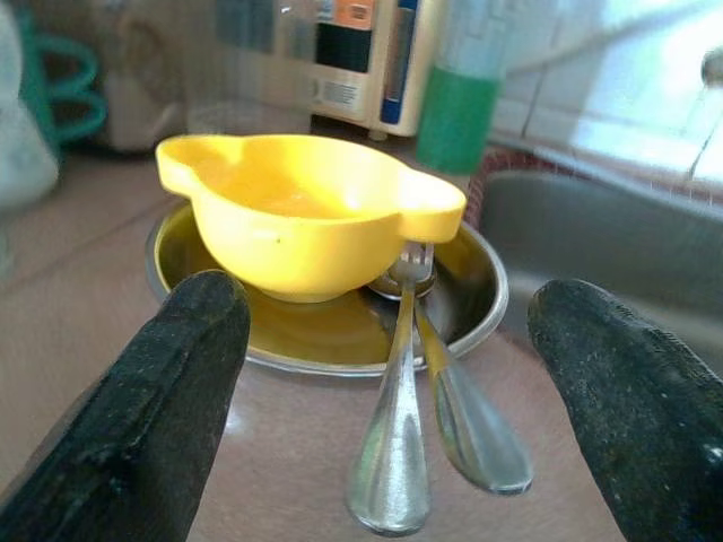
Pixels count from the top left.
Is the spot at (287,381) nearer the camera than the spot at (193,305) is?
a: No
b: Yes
a
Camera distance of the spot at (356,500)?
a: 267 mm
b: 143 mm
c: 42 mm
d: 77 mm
b
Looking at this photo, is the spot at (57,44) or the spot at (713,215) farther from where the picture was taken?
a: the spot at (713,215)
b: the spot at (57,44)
a
